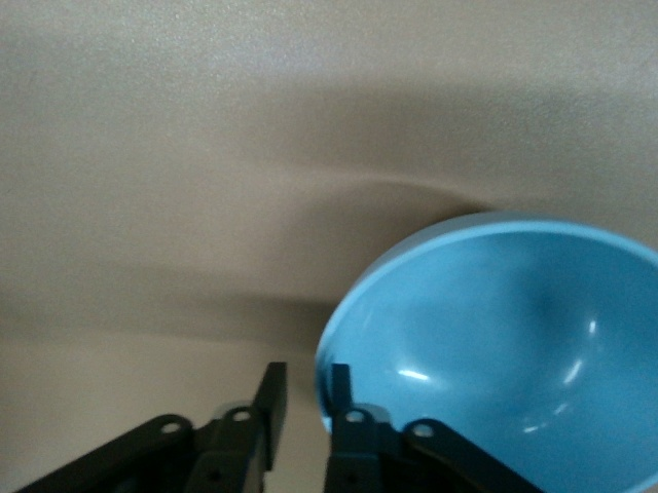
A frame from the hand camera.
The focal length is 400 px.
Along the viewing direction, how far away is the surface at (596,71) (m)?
0.150 m.
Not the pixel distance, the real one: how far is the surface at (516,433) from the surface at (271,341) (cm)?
12.1 cm.
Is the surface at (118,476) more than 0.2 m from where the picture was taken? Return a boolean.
False
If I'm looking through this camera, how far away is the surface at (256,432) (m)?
0.111 m.
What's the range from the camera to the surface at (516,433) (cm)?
17.6 cm.
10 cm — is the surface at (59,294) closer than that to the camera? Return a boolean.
False
